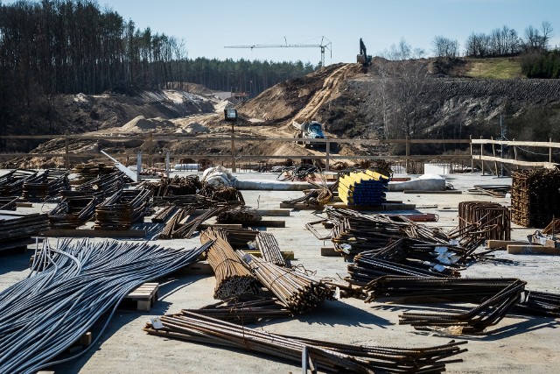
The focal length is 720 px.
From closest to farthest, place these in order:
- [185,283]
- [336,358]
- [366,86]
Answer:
[336,358] → [185,283] → [366,86]

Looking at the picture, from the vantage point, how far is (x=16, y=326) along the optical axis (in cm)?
616

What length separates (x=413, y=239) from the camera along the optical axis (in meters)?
9.52

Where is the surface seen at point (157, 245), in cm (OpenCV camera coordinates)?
(-175, 83, 1027)

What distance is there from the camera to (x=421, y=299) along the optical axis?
7691 mm

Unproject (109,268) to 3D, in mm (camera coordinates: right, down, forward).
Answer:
(-1987, 950, 8438)

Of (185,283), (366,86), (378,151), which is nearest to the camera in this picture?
(185,283)

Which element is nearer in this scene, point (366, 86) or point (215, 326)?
point (215, 326)

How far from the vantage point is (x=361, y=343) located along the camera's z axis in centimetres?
637

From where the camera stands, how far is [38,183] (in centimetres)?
1748

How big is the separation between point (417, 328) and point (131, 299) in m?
2.88

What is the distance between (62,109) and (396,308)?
6321 cm

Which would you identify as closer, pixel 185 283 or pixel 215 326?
pixel 215 326

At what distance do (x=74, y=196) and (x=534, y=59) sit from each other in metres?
67.5

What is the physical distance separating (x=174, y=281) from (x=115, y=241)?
7.07ft

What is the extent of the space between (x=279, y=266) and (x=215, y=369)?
261 centimetres

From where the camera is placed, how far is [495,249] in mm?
10797

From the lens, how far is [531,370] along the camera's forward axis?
18.9 ft

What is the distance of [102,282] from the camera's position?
7695 mm

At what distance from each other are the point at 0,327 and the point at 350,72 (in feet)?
238

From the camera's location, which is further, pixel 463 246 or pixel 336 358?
pixel 463 246

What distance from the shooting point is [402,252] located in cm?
920

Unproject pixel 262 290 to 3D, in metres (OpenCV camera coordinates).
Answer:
(-0.18, 1.11, 7.79)
